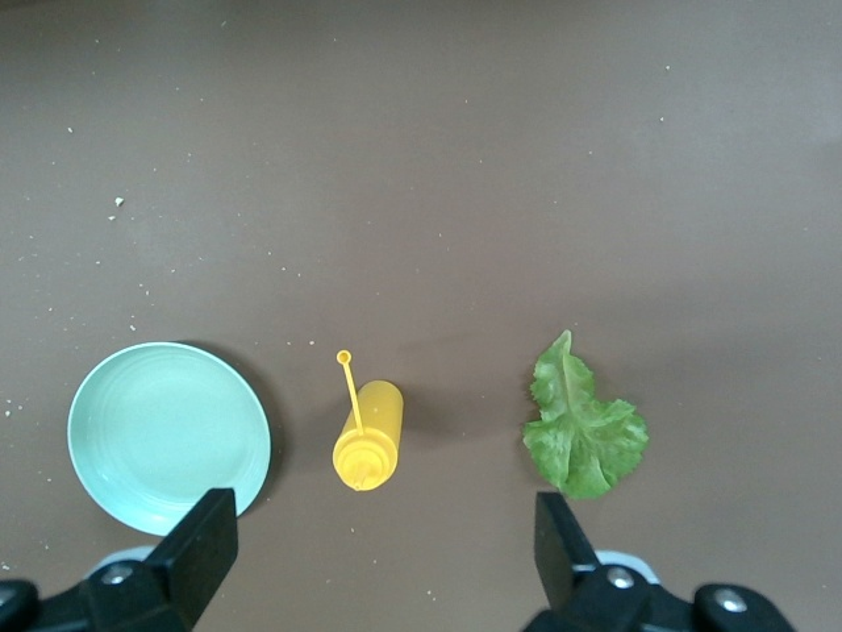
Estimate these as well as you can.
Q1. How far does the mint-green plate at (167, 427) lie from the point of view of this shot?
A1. 51.0 centimeters

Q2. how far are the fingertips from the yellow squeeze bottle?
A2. 20.1 centimeters

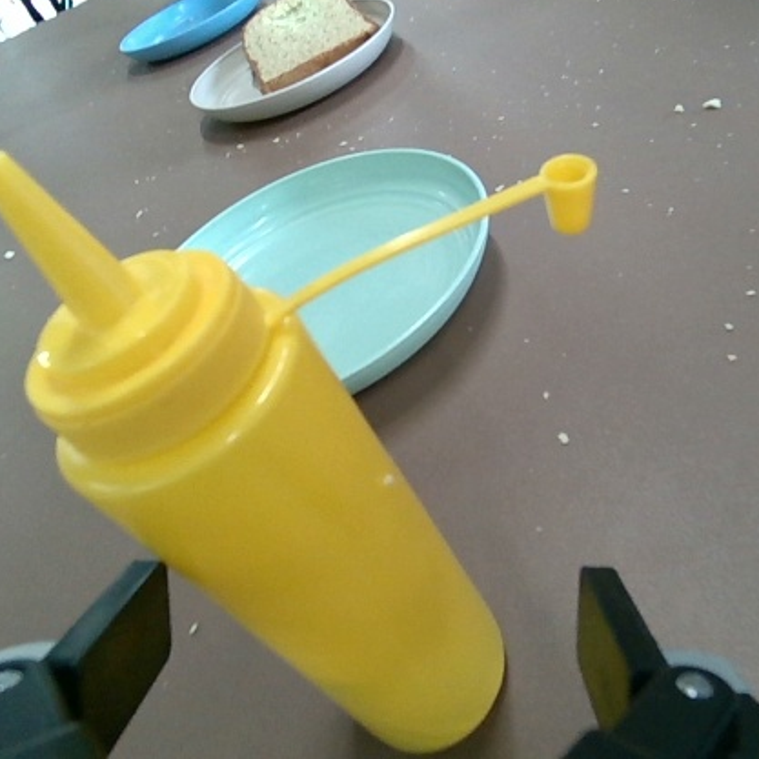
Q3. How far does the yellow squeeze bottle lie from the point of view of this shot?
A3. 10.6 centimeters

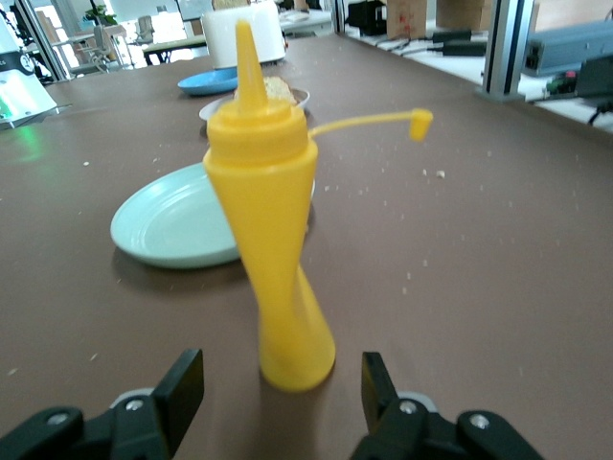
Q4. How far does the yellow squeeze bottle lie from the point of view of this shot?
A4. 12.9 centimeters

